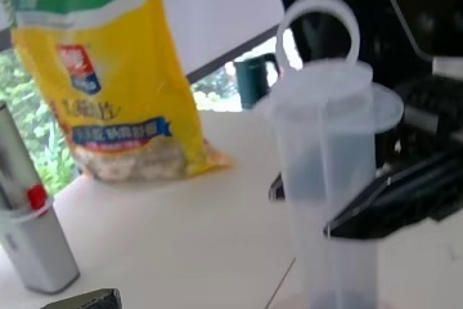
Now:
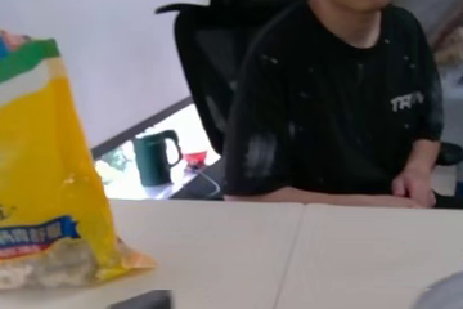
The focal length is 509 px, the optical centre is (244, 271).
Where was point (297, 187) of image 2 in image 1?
hidden
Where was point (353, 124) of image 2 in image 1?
hidden
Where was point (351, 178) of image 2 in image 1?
hidden
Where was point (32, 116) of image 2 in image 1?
[134, 30]
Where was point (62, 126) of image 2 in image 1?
[158, 39]
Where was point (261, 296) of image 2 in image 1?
hidden
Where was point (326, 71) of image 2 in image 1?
out of view
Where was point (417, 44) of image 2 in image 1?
out of view
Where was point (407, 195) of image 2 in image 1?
out of view
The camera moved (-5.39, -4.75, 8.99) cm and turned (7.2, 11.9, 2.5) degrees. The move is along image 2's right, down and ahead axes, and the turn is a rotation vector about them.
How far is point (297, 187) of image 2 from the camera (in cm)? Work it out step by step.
Same point in image 1: hidden, so can't triangulate
Depth ≈ 93.1 cm
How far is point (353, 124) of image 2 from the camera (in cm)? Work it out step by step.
Same point in image 1: hidden, so can't triangulate
Depth ≈ 90.0 cm
